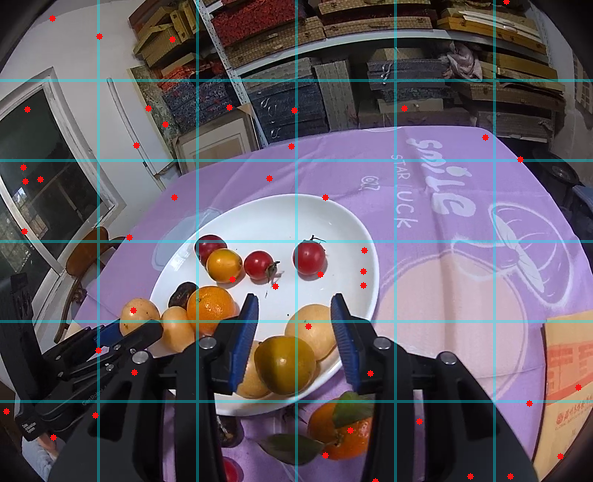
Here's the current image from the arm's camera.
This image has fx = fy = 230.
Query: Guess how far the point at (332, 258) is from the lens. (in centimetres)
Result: roughly 22.7 cm
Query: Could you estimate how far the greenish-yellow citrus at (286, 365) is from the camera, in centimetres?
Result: roughly 11.5 cm
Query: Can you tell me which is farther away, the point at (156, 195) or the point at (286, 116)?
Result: the point at (156, 195)
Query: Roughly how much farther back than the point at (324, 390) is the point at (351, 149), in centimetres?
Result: roughly 27.0 cm
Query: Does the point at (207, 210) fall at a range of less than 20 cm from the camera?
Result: nope
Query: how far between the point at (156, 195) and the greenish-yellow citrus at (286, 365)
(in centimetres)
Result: roughly 156.5 cm
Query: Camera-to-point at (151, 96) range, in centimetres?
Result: roughly 110.7 cm
